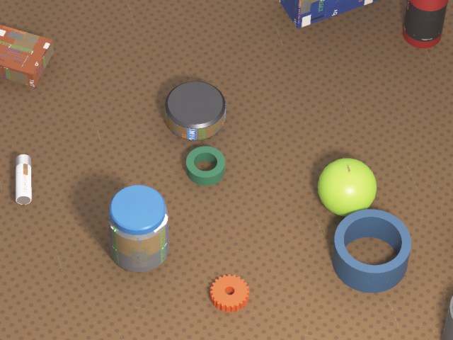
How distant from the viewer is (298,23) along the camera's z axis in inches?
92.74

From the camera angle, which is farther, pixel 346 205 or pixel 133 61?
pixel 133 61

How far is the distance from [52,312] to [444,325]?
50.3 centimetres

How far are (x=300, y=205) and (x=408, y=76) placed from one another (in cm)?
28.0

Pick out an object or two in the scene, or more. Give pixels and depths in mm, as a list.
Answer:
- can (195, 110): 2226 mm

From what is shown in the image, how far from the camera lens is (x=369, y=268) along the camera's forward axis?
2.060 m

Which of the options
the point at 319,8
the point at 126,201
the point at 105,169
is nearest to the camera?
the point at 126,201

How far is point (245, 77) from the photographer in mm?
2308

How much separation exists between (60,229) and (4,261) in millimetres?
88

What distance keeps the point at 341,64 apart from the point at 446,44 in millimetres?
162

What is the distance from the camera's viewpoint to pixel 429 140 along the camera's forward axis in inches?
88.38

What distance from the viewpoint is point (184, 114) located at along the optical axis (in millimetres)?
2222

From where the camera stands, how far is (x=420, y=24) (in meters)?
2.305

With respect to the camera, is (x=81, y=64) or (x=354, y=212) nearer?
(x=354, y=212)

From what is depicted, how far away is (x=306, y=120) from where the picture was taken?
2.263m

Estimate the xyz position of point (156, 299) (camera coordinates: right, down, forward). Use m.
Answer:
(-0.092, 0.168, 2.084)

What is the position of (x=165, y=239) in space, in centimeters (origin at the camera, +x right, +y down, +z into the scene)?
(-8.0, 9.1, 208.0)

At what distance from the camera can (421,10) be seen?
228.3cm
